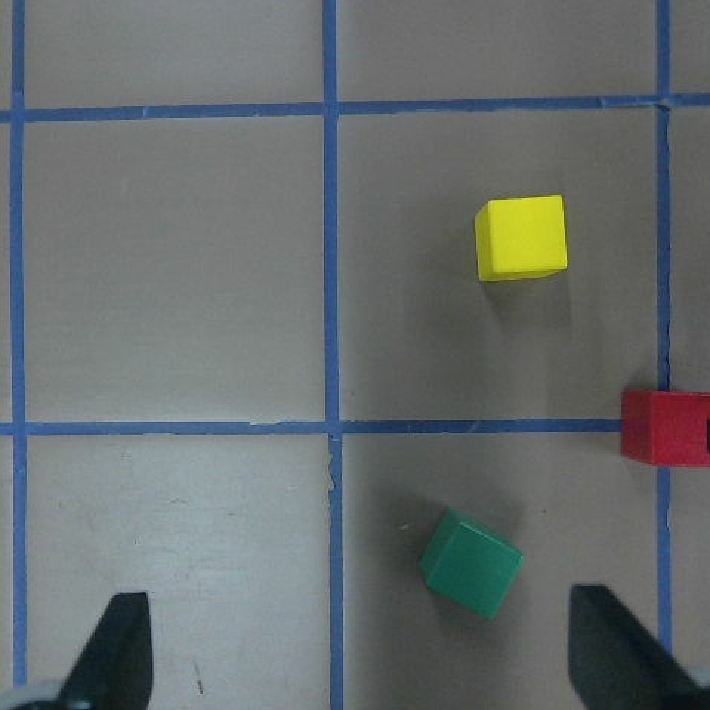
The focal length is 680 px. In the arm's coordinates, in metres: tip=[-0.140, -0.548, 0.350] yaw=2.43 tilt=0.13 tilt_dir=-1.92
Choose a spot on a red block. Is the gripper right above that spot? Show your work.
Red block: pixel (663, 422)
Going straight down, the gripper lands at: (340, 440)
Error right in the image ≈ 0.213 m
Error up in the image ≈ 0.015 m
Image right, in the arm's axes = (cos(yaw), sin(yaw)) = (cos(2.43), sin(2.43)) = (-0.757, 0.653)
Image up, in the arm's axes = (-sin(yaw), cos(yaw)) = (-0.653, -0.757)
Move = error right × image right + error up × image up = 0.213 × (-0.757, 0.653) + 0.015 × (-0.653, -0.757) = (-0.171, 0.128) m
Goal = tip + move = (-0.140, -0.548) + (-0.171, 0.128) = (-0.311, -0.420) m
Distance to move = √((-0.171)² + 0.128²) = 0.214 m
Lined up (within 0.02 m)? 0.214 ≥ 0.02, so no
